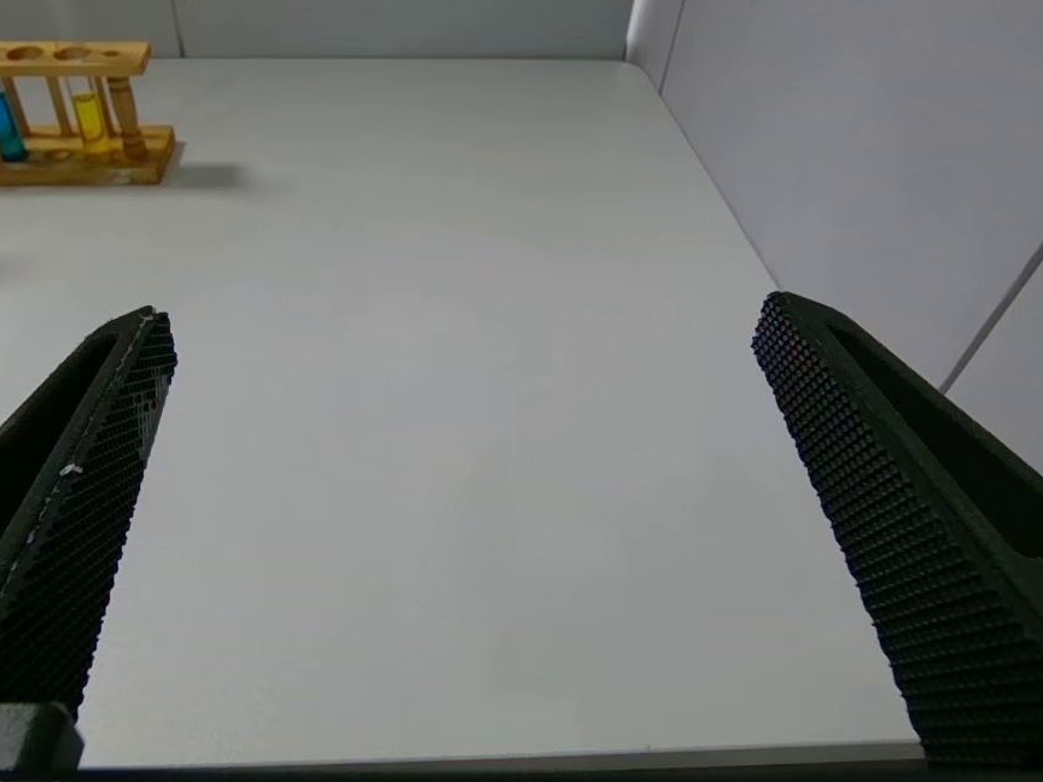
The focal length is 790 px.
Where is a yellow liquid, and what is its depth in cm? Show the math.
Position in the image: (85, 101)
Edges: (84, 92), (101, 162)
Size in pixels = √((101 − 84)² + (162 − 92)²) = 72 px
Physical size ≈ 4.9 cm
Distance from the camera = focal length × physical size / size in pixels = 790 × 4.9 / 72 = 53.8 cm
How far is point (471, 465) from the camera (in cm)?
37.0
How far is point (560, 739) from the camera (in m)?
0.27
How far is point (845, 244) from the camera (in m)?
0.42
